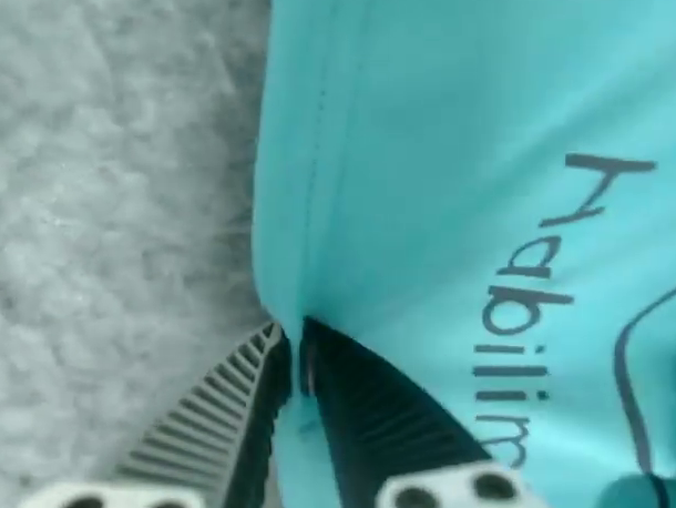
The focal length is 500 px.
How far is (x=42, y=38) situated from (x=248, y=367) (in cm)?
7.7

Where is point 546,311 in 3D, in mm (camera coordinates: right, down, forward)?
(51, 14, 123)

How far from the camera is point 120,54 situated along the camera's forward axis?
99 mm

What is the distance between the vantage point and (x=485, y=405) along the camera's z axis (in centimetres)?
13.2

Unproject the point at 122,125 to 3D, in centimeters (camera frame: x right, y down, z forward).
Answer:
(-4.5, -2.7, 10.4)

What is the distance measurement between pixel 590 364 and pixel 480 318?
33mm

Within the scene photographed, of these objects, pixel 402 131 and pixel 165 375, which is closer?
pixel 402 131

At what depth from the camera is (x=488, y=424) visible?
134 mm

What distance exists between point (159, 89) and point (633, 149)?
0.330 ft

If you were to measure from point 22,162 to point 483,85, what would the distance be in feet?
0.32

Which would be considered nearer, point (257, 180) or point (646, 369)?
point (257, 180)

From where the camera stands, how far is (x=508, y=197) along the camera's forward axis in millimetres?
111

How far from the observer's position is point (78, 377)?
12.5cm

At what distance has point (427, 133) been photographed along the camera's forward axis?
0.10m

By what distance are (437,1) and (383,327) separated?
0.234 ft

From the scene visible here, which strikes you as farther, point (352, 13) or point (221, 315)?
point (221, 315)

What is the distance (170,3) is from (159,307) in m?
0.07

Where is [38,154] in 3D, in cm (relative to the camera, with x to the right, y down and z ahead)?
(-6.3, -2.1, 10.6)

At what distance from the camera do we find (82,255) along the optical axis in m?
0.11

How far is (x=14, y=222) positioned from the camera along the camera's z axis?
0.11 meters

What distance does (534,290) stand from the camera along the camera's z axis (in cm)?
12.1
